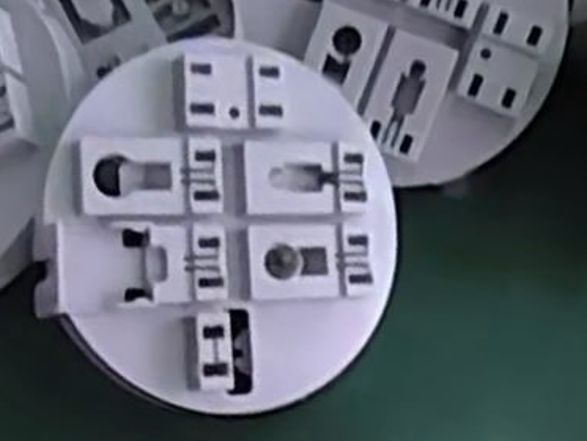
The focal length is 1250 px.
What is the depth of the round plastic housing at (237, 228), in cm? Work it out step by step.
Edge pixels: (216, 39), (216, 417)
Physical span ≈ 10.5 cm
Span in pixels = 417 - 39 = 378 px
Distance from the camera = focal length · physical span / span in pixels = 1250 · 10.5 / 378 = 34.7 cm
